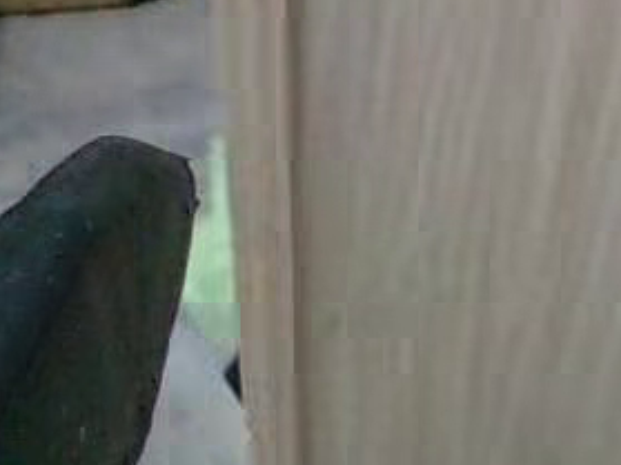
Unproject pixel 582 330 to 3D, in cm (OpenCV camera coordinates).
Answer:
(8.3, 3.0, 27.3)

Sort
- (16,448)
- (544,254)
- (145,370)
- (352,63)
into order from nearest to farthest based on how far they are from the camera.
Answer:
(16,448) → (145,370) → (352,63) → (544,254)

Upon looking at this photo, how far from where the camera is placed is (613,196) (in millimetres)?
240

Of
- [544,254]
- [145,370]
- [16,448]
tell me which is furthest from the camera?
[544,254]

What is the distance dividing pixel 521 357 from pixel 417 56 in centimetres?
11.4

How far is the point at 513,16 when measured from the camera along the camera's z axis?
0.658ft

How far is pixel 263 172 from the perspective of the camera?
8.47 inches

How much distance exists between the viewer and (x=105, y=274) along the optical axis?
7.7cm

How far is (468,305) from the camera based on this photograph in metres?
0.262

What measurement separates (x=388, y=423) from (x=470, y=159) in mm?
103

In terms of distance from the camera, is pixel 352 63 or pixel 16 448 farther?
pixel 352 63

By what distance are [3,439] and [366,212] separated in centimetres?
17.6

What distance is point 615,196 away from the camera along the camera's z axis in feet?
0.787

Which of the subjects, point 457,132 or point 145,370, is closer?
point 145,370

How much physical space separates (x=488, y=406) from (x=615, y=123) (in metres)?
0.109

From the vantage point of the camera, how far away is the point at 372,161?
8.80 inches

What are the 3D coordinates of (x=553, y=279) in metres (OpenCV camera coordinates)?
(0.070, 0.014, 0.258)

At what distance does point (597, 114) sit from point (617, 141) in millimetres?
11

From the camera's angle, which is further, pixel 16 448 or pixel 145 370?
pixel 145 370

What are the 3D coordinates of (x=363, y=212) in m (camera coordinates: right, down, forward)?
(0.014, -0.005, 0.234)

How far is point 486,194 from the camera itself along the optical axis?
0.235m

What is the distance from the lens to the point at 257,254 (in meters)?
0.231
